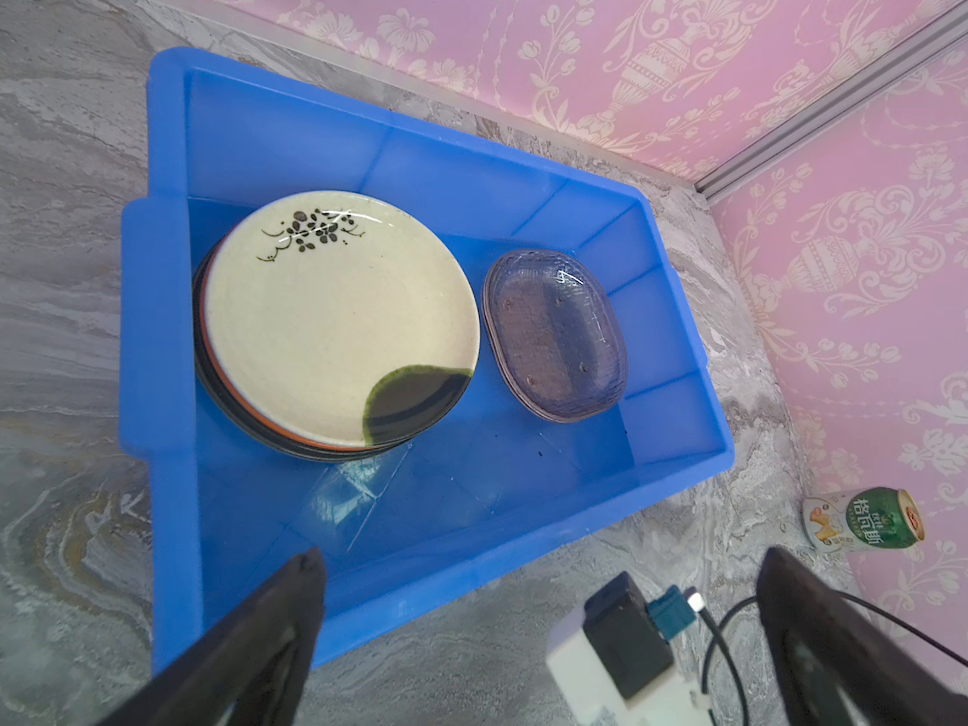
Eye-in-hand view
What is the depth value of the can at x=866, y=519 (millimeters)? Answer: 533 mm.
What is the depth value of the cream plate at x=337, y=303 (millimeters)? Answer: 274 mm.
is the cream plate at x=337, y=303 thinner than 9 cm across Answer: No.
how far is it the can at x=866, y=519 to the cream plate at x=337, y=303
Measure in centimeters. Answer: 61.4 cm.
